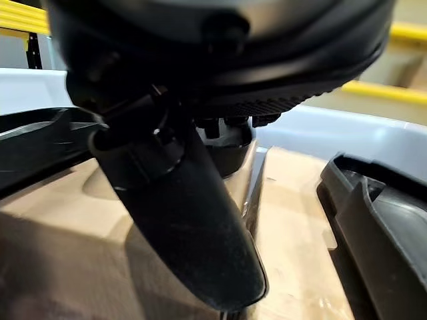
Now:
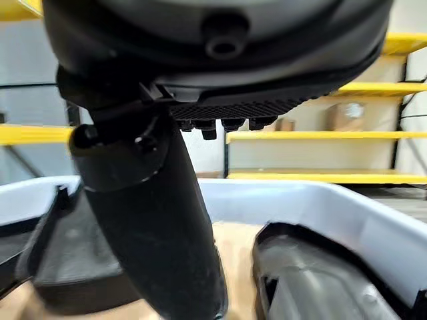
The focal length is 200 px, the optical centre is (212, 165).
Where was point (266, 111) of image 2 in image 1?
on the gripper
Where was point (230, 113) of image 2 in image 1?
on the gripper
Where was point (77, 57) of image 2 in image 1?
on the gripper
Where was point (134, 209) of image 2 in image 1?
on the gripper
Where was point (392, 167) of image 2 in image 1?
out of view
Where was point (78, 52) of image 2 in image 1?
on the gripper
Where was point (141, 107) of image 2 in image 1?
on the gripper
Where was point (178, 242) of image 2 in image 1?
on the gripper
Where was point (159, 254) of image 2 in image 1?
on the gripper
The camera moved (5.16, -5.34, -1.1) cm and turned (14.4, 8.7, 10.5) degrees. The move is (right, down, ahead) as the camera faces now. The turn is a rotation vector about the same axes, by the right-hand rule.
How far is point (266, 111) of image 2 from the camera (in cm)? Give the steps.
Match in image 1: it moves with the camera, so can't triangulate
Depth by eye ≈ 7.5 cm
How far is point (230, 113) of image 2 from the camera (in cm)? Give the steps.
Match in image 1: it moves with the camera, so can't triangulate
Depth by eye ≈ 7.5 cm
